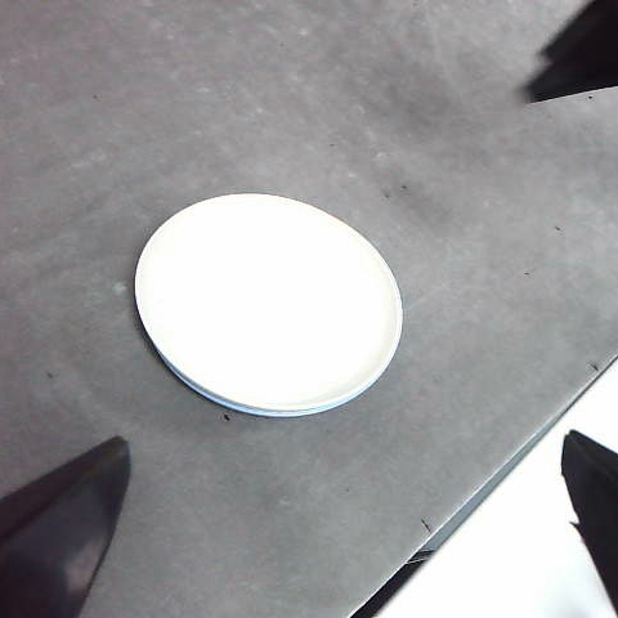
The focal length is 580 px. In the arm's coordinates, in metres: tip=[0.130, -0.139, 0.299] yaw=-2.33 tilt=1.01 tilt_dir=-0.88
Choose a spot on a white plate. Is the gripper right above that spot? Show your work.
White plate: at (269, 303)
Where the gripper would land: below the image
Gap right in the image ≈ -0.016 m
Gap up in the image ≈ 0.237 m
Image right, in the arm's axes = (cos(yaw), sin(yaw)) = (cos(-2.33), sin(-2.33)) = (-0.688, -0.725)
Image up, in the arm's axes = (-sin(yaw), cos(yaw)) = (0.725, -0.688)
Move = gap right * image right + gap up * image up = -0.016 * (-0.688, -0.725) + 0.237 * (0.725, -0.688) = (0.183, -0.151) m
New position = tip + move = (0.130, -0.139) + (0.183, -0.151) = (0.313, -0.290) m
Length of the move = sqrt(0.183^2 + (-0.151)^2) = 0.237 m
Lined up (within 0.02 m)? 0.237 >= 0.02, so no
